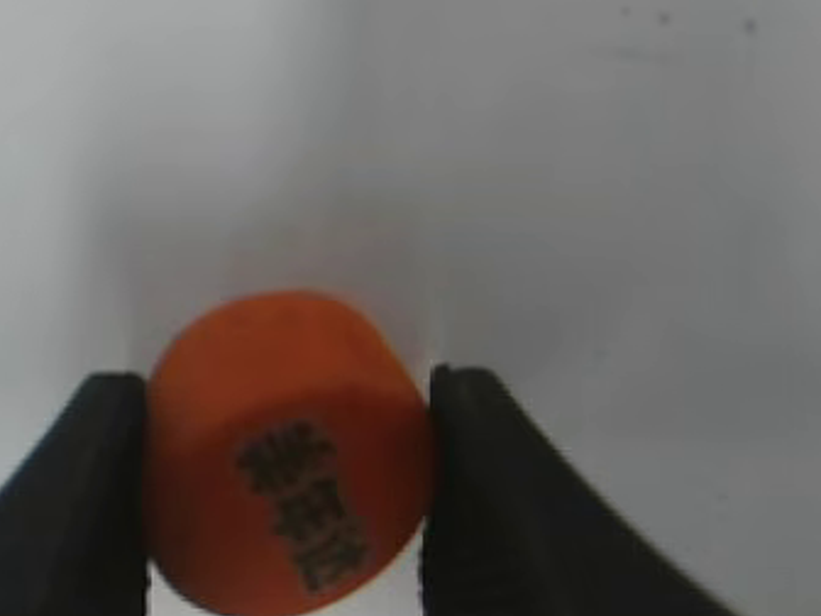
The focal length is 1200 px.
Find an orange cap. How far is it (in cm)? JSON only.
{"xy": [289, 443], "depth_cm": 10.3}
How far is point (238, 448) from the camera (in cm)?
10.3
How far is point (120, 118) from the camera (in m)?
0.128
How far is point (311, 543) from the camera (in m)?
0.107
